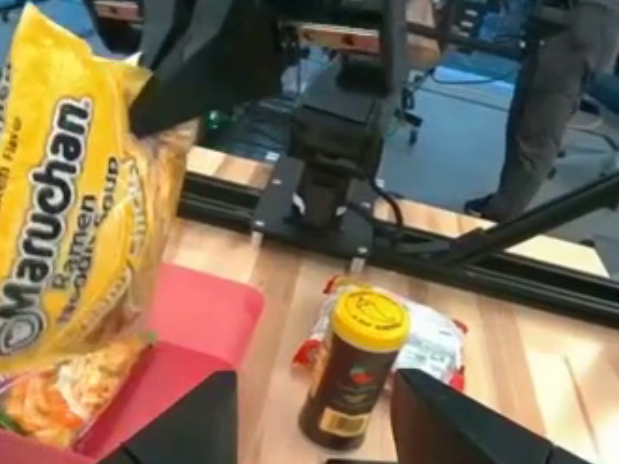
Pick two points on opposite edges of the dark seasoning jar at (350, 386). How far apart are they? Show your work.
Physical size ~ 11.8 cm
Endpoints: (332, 450), (379, 288)
Size in pixels = sqrt((379 - 332)**2 + (450 - 288)**2) = 169 px
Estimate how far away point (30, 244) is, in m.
0.219
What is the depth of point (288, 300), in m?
0.557
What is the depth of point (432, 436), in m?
0.087
